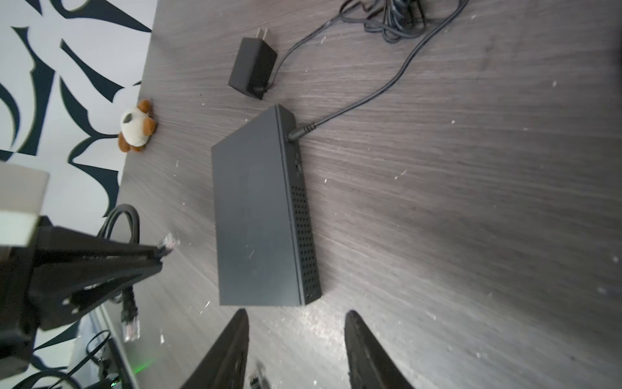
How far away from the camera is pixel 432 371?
5.15 inches

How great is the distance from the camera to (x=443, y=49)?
5.69 inches

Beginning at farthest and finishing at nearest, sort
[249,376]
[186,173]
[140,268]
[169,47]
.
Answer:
1. [169,47]
2. [186,173]
3. [249,376]
4. [140,268]

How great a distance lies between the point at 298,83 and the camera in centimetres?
21.6

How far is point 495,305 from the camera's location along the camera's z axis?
118mm

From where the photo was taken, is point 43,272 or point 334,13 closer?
point 43,272

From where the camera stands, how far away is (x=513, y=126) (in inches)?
4.77

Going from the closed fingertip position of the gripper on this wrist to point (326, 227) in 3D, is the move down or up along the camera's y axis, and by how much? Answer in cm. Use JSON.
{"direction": "up", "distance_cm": 2.6}

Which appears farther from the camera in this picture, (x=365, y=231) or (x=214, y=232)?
(x=214, y=232)

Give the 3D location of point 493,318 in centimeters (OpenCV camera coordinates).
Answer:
(10.6, 6.2, 11.8)

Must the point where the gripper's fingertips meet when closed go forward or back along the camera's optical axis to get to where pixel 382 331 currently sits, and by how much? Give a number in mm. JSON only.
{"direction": "forward", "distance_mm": 55}

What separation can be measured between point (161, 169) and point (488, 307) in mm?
440

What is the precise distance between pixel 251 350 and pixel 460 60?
28.1 centimetres

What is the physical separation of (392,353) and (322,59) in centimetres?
22.7

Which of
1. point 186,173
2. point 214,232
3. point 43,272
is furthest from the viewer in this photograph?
point 186,173

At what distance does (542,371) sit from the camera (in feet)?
0.348

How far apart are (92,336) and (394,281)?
2.207 feet

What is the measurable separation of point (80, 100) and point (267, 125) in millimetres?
540

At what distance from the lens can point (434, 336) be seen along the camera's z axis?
0.132 meters

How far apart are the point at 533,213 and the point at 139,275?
0.286 meters

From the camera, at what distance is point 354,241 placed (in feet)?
0.546

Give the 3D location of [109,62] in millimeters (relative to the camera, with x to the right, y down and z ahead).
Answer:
(-425, -285, 490)

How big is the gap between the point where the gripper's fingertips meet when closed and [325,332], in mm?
96

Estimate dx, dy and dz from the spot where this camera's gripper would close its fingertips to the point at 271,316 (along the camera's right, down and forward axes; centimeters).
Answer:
(-2.4, 5.6, 11.1)

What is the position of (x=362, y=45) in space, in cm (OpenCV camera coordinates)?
(5.3, -11.6, 17.9)

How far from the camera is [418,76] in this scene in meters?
0.152

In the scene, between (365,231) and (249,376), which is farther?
(249,376)
